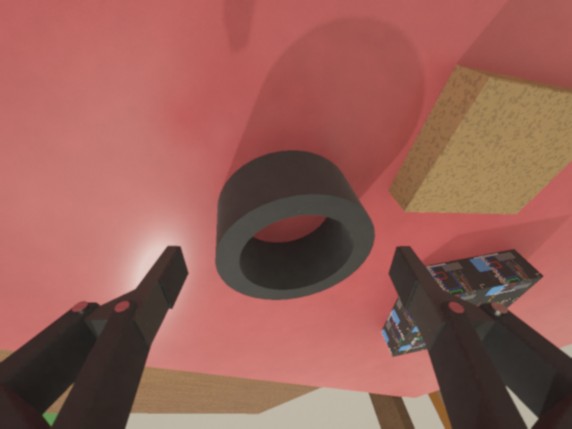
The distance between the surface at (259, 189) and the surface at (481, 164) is 14.7 centimetres.
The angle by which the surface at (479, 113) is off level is 0 degrees.
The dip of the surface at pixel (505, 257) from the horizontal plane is 90 degrees.
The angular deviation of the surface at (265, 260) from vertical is 0 degrees.
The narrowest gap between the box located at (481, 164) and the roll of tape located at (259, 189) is 3.3 centimetres.
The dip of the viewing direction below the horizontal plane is 46 degrees.
